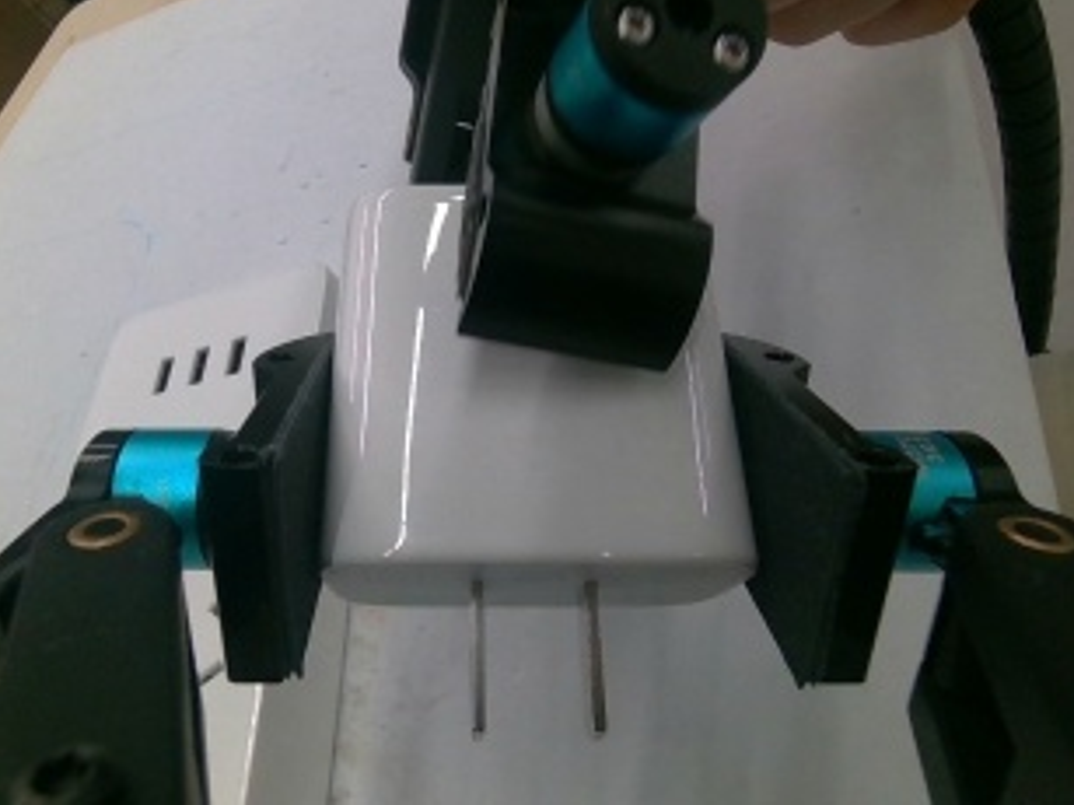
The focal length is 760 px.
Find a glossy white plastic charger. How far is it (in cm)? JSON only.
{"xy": [540, 474], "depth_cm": 8.6}
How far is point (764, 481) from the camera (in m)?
0.09
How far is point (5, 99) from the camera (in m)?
2.31
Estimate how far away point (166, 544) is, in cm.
6.7
